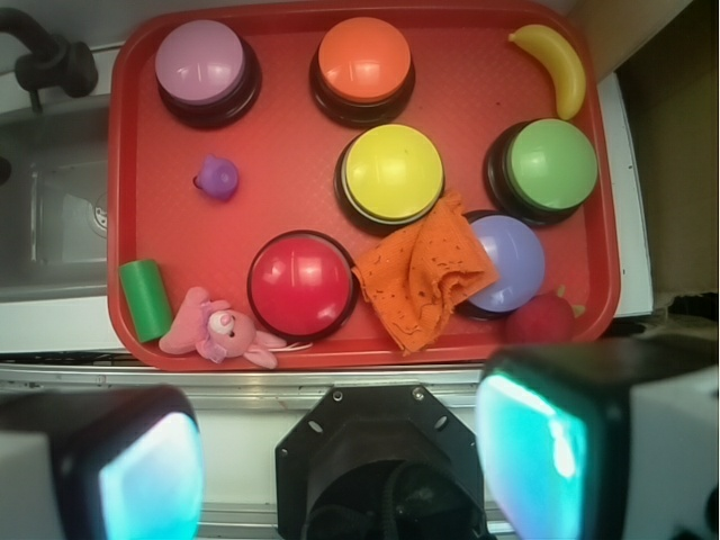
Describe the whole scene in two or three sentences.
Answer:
A tray beside a sink holds several dome-shaped buttons in different colors, along with a cloth, a plush toy and a few other small items. The view is from above, and parts of a gripper with glowing blue-green surfaces appear at the bottom.
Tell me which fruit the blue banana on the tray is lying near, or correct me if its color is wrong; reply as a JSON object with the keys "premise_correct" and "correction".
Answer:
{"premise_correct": false, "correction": "The banana on the tray is yellow, not blue."}
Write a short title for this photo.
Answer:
Colorful Buttons and Toys on a Tray
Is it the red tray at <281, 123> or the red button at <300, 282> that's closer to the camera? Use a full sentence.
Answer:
Looking at the red tray at <281, 123> and the red button at <300, 282>, the camera sits closer to the red button.
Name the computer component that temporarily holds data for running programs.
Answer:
RAM (random-access memory)
